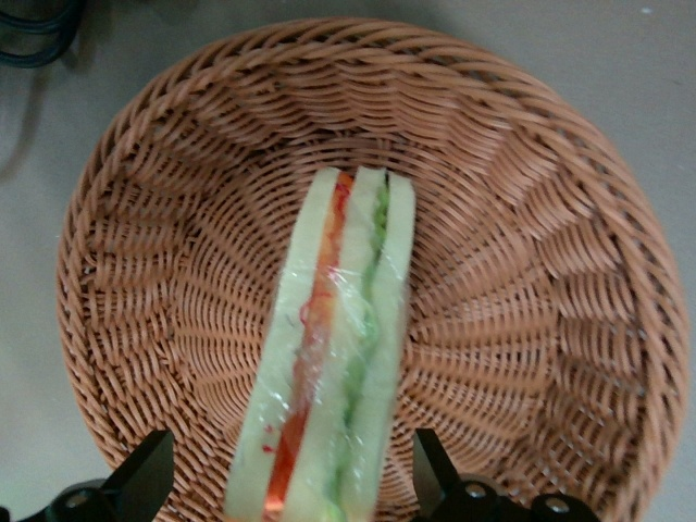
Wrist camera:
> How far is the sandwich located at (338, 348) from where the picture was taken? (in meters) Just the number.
0.141
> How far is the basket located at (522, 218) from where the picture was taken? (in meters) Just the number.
0.189
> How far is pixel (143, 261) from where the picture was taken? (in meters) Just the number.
0.233
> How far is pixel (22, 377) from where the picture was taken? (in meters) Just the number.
0.317
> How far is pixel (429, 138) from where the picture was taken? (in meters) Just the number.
0.191
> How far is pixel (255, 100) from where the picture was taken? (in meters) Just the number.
0.186
